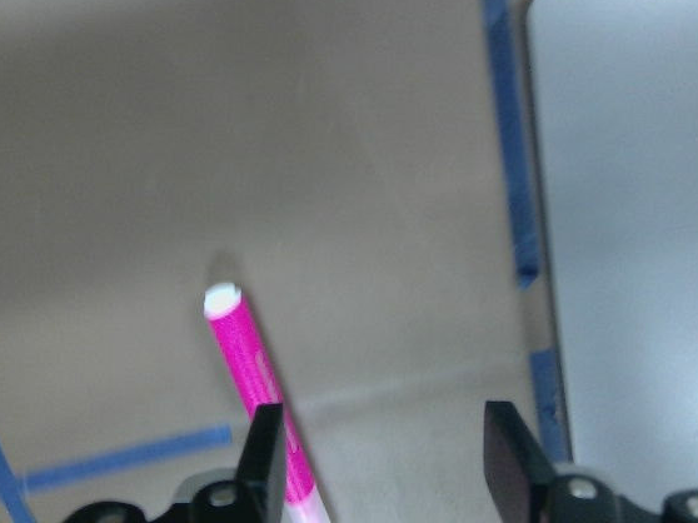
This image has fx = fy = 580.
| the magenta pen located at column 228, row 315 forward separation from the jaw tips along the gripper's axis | 10.2 cm |
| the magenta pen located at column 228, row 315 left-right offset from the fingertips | left by 6.3 cm |
